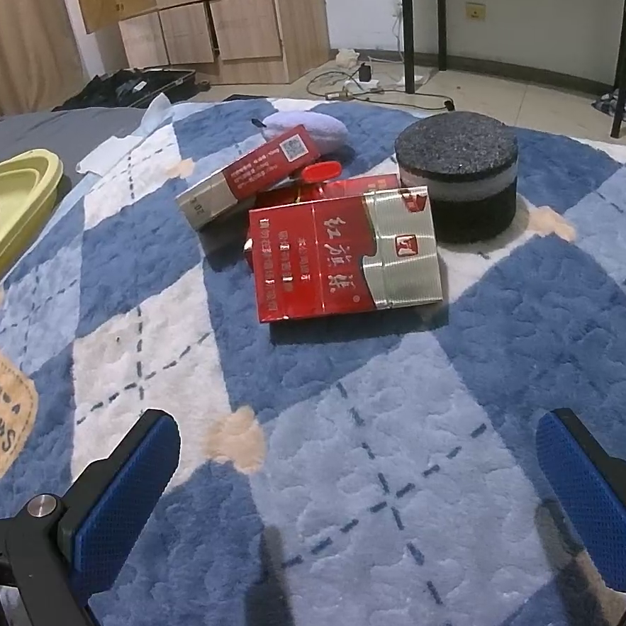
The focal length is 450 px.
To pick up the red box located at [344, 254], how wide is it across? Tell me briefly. I'd say 5 cm.
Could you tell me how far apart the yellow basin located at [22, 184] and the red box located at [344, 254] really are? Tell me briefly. Somewhere around 49 cm.
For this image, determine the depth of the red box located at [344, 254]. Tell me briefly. 20 cm or so.
